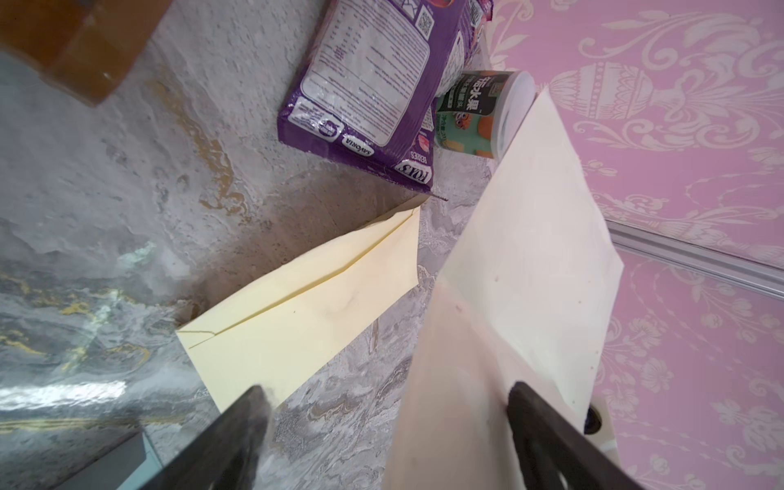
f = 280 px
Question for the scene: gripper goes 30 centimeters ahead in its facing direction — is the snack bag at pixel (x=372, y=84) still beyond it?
No
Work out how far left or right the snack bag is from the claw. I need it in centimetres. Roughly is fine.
1 centimeter left
